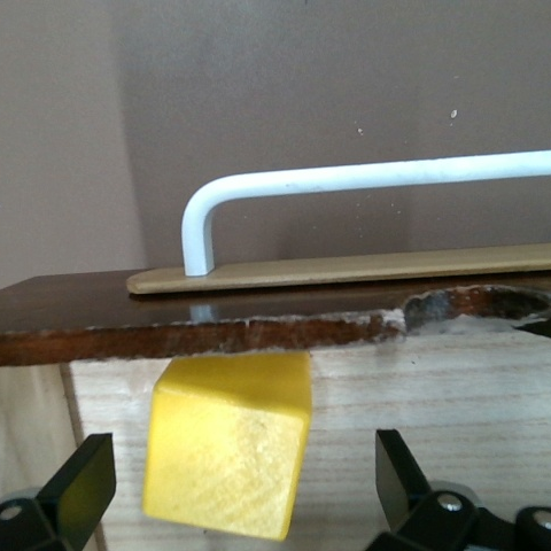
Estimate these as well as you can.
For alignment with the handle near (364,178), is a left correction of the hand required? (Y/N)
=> N
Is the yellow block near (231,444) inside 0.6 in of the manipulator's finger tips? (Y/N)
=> N
